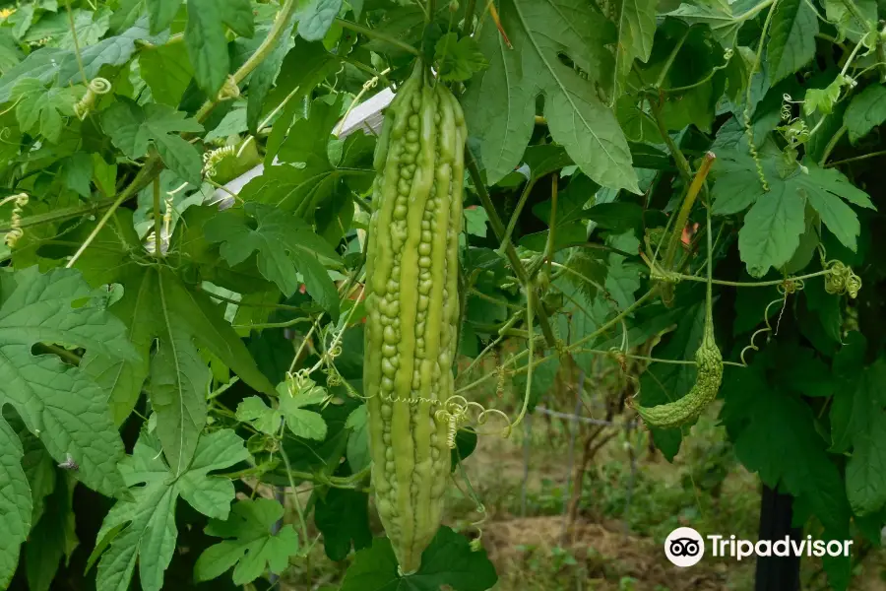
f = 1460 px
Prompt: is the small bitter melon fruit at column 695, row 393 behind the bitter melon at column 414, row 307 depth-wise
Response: Yes.

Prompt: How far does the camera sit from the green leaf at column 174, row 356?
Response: I'd estimate 83.3 centimetres.

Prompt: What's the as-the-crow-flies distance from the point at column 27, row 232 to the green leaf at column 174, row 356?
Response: roughly 11.4 centimetres

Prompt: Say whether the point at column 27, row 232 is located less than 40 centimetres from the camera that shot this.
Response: No.

